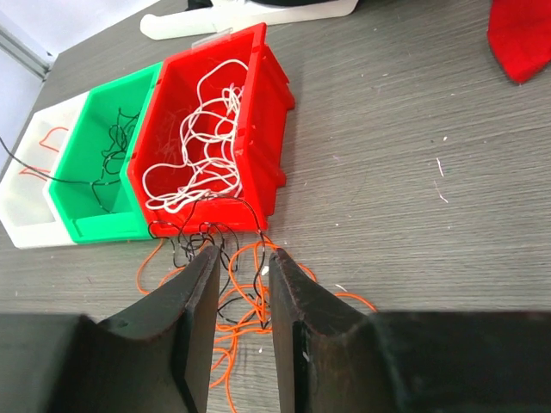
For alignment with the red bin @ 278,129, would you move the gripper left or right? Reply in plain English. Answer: To reach the red bin @ 278,129, the hand has to go right.
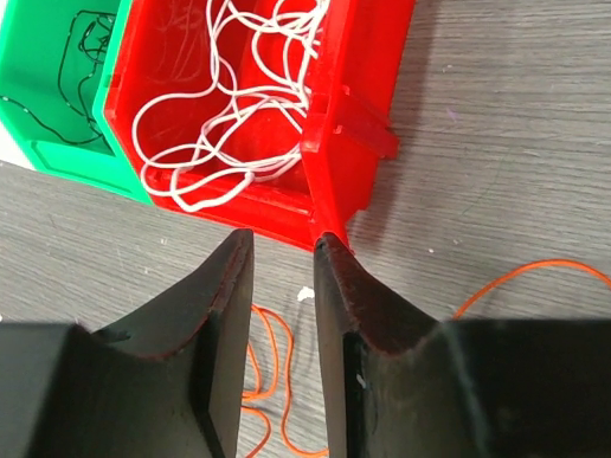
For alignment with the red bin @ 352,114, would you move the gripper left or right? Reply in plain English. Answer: To reach the red bin @ 352,114, the hand has to go right.
